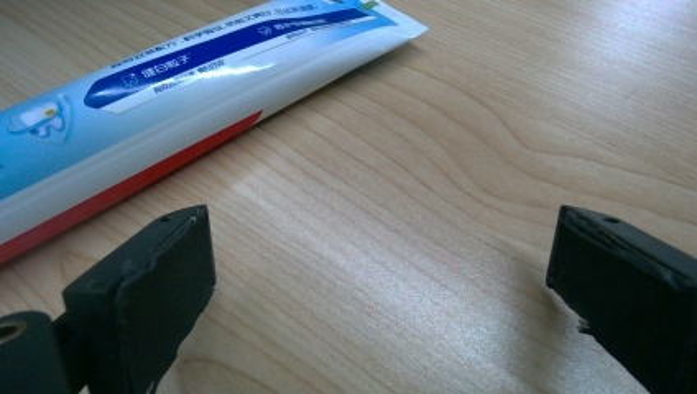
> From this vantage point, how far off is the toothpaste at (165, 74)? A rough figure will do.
11 cm
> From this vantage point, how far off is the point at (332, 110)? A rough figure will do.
14 cm
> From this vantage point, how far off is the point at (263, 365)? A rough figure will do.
10 cm
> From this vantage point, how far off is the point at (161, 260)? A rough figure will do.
6 cm
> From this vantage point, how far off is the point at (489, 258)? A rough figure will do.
11 cm
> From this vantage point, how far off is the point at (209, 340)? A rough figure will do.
10 cm
